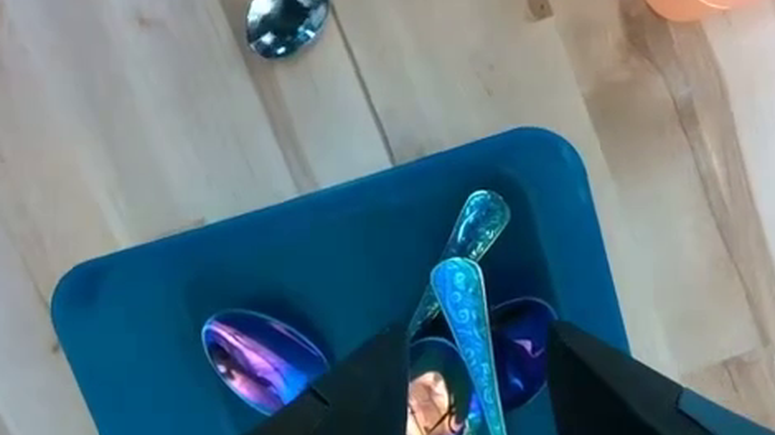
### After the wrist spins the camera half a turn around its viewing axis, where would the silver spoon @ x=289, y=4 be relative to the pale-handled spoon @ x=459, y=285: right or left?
Right.

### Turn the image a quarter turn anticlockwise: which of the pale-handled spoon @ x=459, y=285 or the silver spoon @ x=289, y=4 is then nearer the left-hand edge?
The silver spoon.

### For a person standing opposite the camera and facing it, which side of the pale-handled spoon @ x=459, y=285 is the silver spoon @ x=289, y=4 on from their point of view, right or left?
Right.

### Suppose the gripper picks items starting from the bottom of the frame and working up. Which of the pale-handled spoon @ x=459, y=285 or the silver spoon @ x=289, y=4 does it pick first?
The pale-handled spoon.

